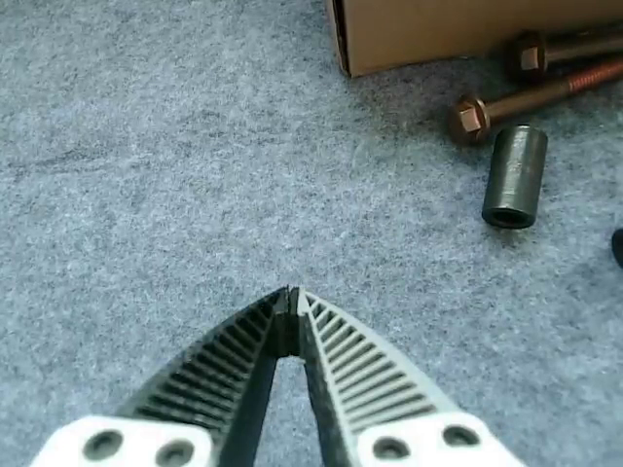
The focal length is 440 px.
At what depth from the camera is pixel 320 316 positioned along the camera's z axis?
0.111 metres

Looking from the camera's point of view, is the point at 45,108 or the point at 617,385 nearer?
the point at 617,385

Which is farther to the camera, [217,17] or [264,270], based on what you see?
[217,17]

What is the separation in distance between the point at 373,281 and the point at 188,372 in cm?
8.0

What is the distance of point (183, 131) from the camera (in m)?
0.188

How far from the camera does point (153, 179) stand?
18.2cm

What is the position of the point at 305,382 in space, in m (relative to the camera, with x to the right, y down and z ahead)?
(0.000, 0.051, 0.146)

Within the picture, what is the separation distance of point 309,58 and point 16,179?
0.137m

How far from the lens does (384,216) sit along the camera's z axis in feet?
0.534

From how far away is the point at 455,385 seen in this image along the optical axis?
5.54 inches

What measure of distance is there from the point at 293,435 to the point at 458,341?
61 millimetres

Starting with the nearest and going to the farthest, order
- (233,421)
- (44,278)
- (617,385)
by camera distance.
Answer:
(233,421) → (617,385) → (44,278)

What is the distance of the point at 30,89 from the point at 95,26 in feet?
0.141

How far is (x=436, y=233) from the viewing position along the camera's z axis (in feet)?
0.518

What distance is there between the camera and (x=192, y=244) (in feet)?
0.556

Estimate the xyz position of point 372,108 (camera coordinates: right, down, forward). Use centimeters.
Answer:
(2.8, -4.9, 17.9)

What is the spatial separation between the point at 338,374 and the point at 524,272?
0.089 metres

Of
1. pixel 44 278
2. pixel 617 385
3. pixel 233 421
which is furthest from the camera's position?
pixel 44 278

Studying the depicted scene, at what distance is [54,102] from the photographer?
203 mm

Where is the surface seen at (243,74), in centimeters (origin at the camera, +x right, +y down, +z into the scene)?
(-2.6, -6.7, 19.3)

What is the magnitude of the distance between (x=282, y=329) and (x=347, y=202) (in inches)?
2.59

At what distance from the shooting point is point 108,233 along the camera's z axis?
17.6 centimetres
